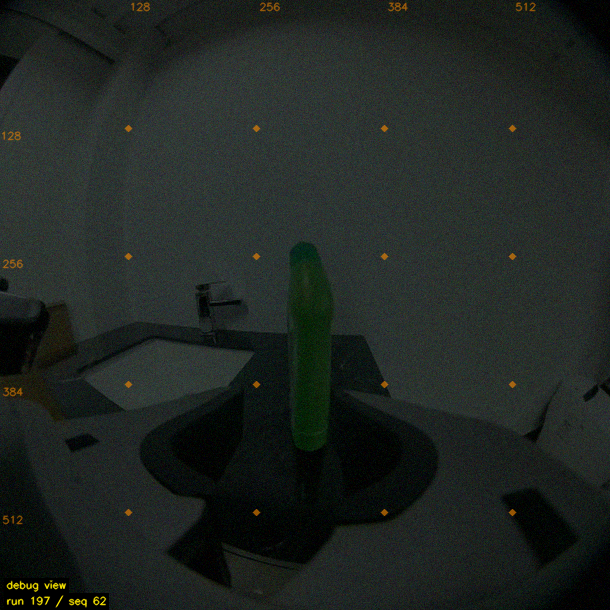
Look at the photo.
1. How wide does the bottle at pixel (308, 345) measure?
37 millimetres.
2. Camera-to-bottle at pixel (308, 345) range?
150 millimetres.
